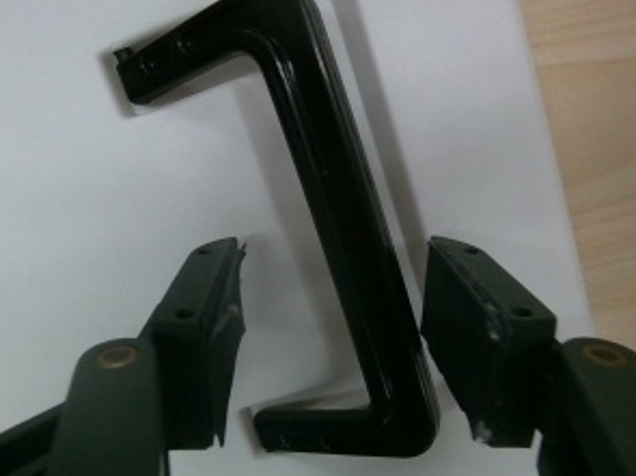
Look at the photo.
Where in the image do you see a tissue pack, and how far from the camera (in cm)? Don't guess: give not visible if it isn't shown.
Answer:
not visible
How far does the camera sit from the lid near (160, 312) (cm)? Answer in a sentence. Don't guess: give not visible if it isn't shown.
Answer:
not visible
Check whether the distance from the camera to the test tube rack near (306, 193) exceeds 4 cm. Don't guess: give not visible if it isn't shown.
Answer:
not visible
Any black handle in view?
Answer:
yes
